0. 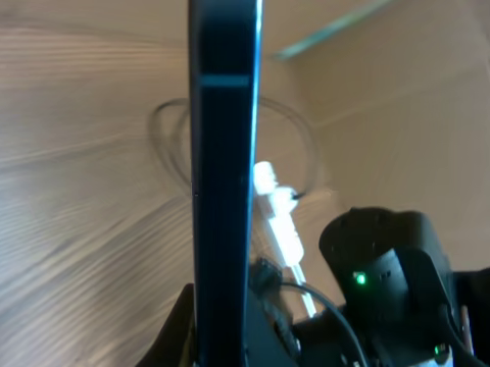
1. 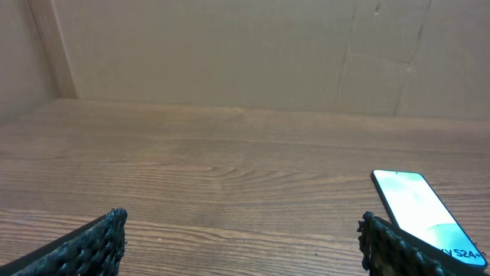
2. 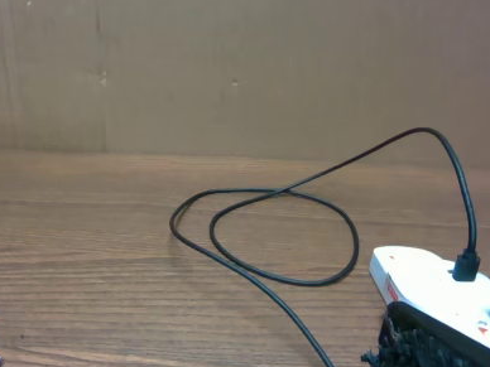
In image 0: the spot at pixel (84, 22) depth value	421 mm
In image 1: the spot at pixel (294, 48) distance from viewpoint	547 mm
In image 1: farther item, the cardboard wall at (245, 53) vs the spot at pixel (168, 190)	the cardboard wall at (245, 53)
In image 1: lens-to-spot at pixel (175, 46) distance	567 mm
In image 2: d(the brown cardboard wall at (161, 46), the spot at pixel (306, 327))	406 mm
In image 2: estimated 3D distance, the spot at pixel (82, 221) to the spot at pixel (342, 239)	288 mm
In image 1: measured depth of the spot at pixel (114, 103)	633 mm
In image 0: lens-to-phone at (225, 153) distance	53 mm
